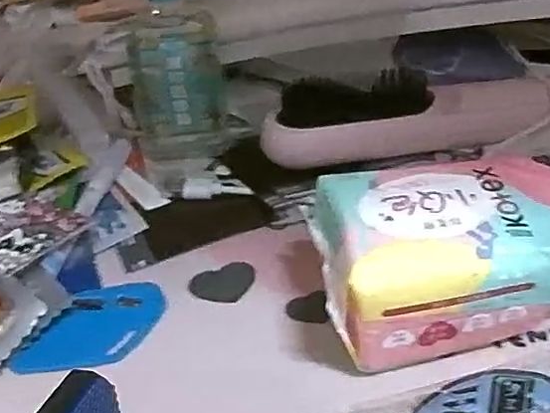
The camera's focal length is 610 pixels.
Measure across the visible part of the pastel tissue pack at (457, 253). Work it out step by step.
True size ≈ 6.9 cm
Edges: (437, 163), (479, 346)
Size in pixels = √((479 - 437)² + (346 - 163)²) = 188 px
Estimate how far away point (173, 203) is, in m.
0.30
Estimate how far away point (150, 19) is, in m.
0.30
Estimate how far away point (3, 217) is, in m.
0.27
